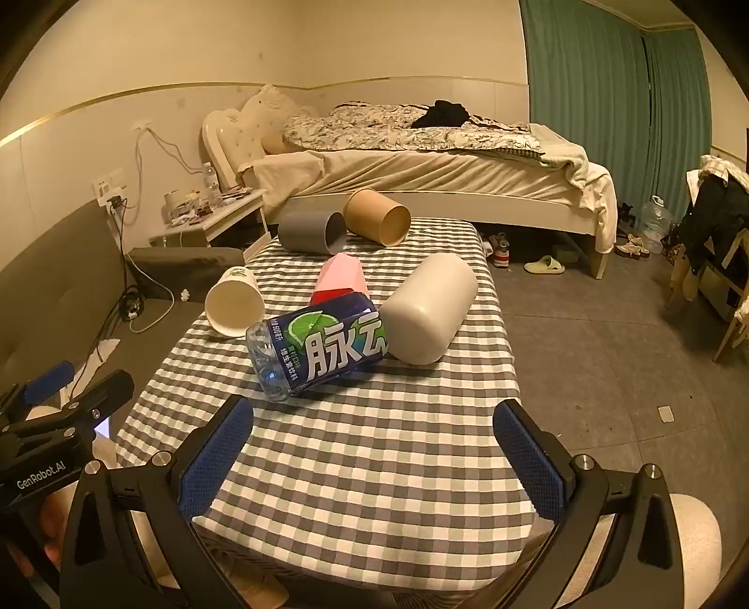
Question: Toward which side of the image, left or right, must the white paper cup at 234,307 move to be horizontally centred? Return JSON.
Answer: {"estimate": "right"}

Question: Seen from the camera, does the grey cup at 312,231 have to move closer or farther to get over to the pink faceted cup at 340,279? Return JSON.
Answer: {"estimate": "closer"}

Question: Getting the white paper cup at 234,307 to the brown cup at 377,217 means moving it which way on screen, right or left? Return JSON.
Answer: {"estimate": "right"}

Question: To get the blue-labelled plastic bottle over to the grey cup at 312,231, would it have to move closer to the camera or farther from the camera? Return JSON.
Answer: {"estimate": "farther"}

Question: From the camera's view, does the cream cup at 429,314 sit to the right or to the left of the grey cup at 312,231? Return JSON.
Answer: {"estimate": "right"}

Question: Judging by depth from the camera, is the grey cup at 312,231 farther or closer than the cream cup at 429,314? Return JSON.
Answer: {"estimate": "farther"}

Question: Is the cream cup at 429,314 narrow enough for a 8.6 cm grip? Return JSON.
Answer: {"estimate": true}

